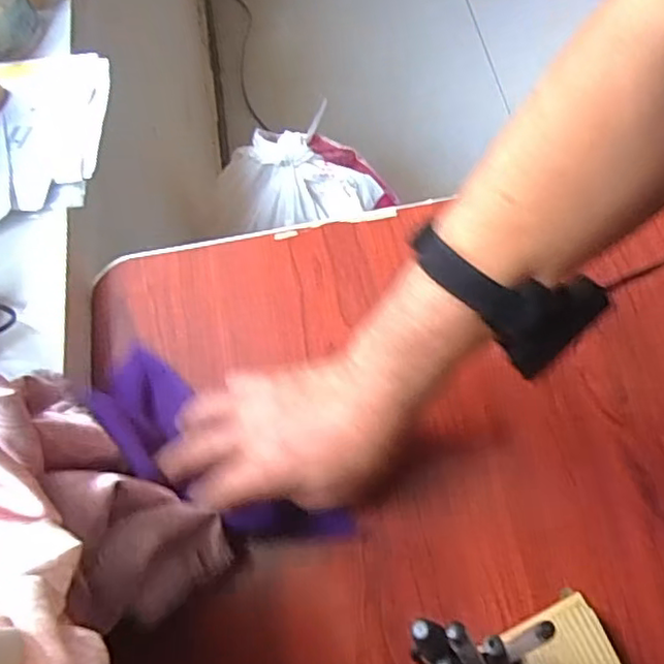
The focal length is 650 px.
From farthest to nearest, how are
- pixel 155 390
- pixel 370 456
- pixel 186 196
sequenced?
pixel 186 196, pixel 155 390, pixel 370 456

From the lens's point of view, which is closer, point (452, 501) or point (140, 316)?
point (452, 501)

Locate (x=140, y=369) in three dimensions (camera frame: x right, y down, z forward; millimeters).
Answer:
(-149, 28, 522)

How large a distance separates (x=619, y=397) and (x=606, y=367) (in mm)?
24

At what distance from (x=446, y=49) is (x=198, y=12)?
0.764 m

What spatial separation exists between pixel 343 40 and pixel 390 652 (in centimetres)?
179.1

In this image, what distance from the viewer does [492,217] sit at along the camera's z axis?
1.051 feet

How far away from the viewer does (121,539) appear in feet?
1.340

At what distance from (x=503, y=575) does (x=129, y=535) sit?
24.9 centimetres

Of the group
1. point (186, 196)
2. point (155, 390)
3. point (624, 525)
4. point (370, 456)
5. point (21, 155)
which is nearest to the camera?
point (370, 456)

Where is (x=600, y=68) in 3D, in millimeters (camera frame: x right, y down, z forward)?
(116, -114, 269)

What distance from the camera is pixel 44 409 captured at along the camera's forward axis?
47.7cm

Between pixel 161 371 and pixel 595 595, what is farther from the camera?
pixel 161 371

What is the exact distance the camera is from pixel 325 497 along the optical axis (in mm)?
431

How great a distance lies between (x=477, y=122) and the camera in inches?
81.11

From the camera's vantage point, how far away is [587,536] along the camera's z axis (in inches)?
17.80

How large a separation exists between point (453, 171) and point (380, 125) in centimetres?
28.9

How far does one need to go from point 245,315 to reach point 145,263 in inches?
4.19

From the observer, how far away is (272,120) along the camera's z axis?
1924 mm

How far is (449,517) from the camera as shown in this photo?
461 mm

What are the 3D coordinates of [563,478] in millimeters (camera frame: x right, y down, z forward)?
(167, 104, 467)

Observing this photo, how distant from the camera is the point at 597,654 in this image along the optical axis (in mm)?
414

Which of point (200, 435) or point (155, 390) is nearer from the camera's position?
point (200, 435)
